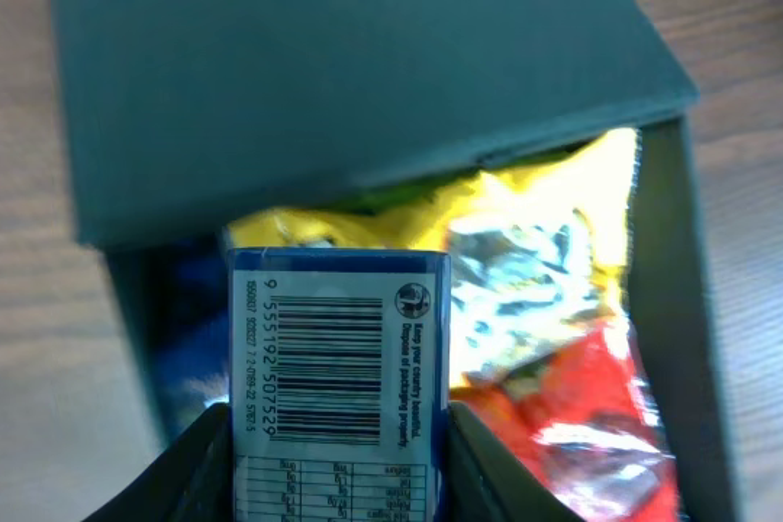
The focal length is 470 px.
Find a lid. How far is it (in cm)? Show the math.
Location: (250, 106)
Edge pixels: (65, 123), (641, 123)
Size in the image = 641 - 65 = 576 px
Actual size ≈ 18.3 cm
Distance from the camera = focal length × actual size / size in the image = 470 × 18.3 / 576 = 14.9 cm
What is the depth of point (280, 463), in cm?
7.9
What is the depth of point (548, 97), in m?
0.15
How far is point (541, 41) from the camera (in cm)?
15.9
